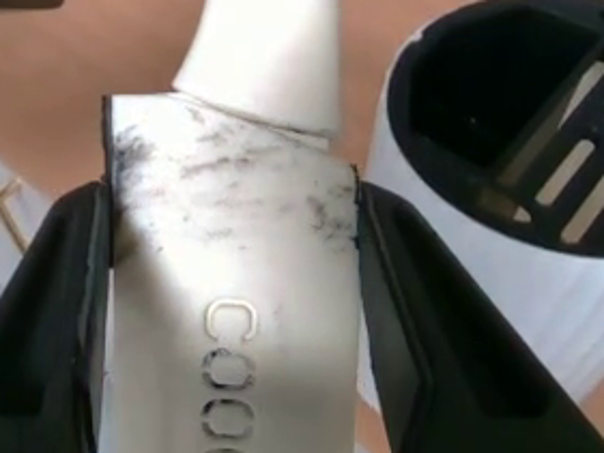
Of pixel [596, 290] and pixel [175, 252], the one with the larger depth is pixel [596, 290].
Looking through the camera, the holder at [592, 159] is about 28.5 centimeters away.
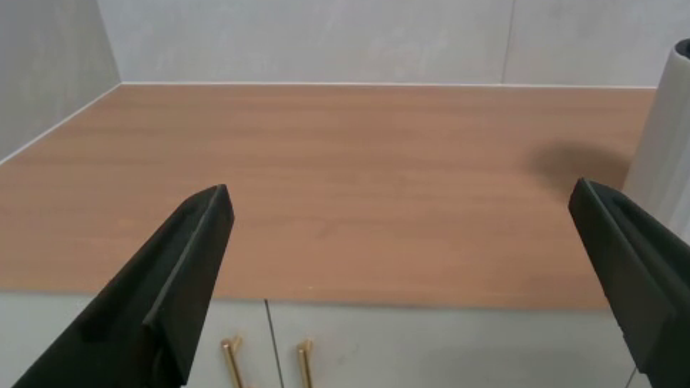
Of pixel [188, 176] and pixel [86, 241], the one with the larger depth is pixel [188, 176].
Looking through the camera, pixel [582, 337] is about 44.7 centimeters away.
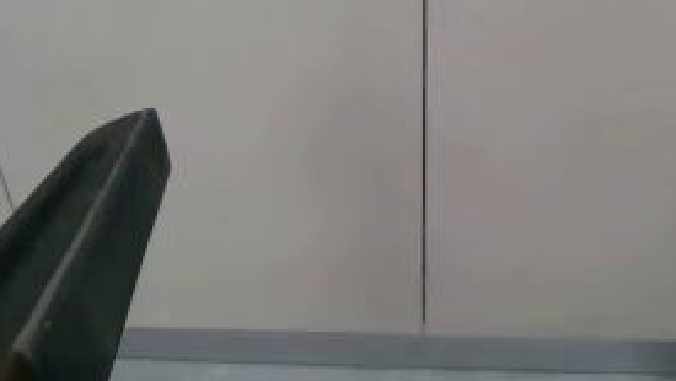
Of the cupboard doors at [605, 8] and pixel [623, 293], the one with the larger depth is pixel [623, 293].
Looking through the camera, pixel [205, 227] is about 80.5 centimeters away.
